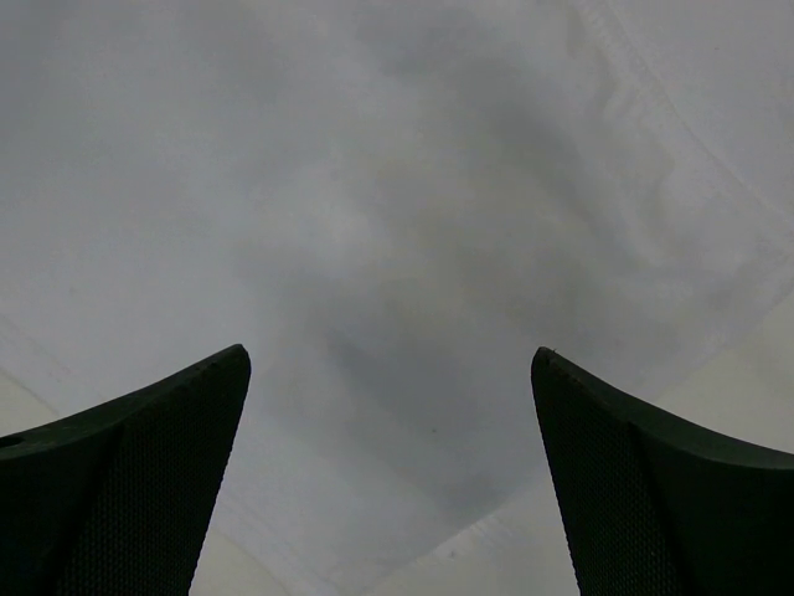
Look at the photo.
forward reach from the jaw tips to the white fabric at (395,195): 7.9cm
